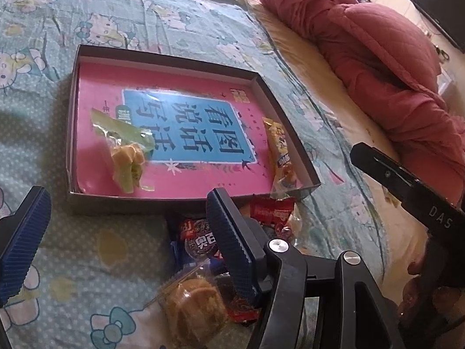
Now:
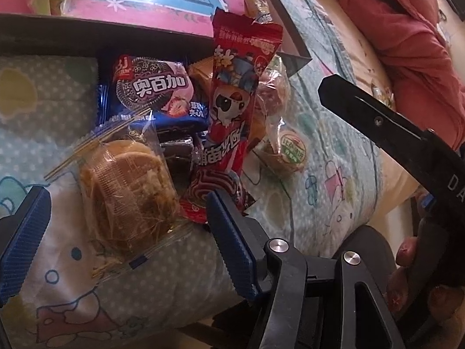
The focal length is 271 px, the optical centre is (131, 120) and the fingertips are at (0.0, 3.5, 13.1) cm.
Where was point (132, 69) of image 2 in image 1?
[194, 230]
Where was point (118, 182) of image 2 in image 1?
[193, 307]
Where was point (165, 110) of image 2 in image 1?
[216, 256]
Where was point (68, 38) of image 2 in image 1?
[147, 209]
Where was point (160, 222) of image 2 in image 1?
[217, 326]
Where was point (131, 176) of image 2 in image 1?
[200, 303]
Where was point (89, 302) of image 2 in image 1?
out of view
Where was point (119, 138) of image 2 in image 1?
[189, 278]
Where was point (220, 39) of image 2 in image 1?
[254, 214]
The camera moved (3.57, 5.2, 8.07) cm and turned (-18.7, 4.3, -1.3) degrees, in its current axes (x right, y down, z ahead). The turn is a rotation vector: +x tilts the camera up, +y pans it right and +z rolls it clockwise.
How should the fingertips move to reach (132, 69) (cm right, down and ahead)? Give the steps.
In image 1: (194, 230)
Lens distortion: too large to triangulate
Depth by eye ≈ 16.2 cm
Right of the camera = (x − centre x) × depth ÷ focal length = (132 − 131) × 16.2 ÷ 271 = 0.1 cm
Down from the camera = (y − centre y) × depth ÷ focal length = (69 − 120) × 16.2 ÷ 271 = -3.0 cm
Offset = (right, down, depth) − fingertips = (0.1, -3.0, 16.2) − (0.0, 3.5, 13.1) = (0.1, -6.5, 3.1) cm
Between the fingers? no
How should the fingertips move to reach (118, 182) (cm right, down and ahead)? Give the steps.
In image 1: (193, 307)
Lens distortion: too large to triangulate
Depth by eye ≈ 12.1 cm
Right of the camera = (x − centre x) × depth ÷ focal length = (118 − 131) × 12.1 ÷ 271 = -0.6 cm
Down from the camera = (y − centre y) × depth ÷ focal length = (182 − 120) × 12.1 ÷ 271 = 2.8 cm
Offset = (right, down, depth) − fingertips = (-0.6, 2.8, 12.1) − (0.0, 3.5, 13.1) = (-0.6, -0.7, -1.0) cm
Between the fingers? yes
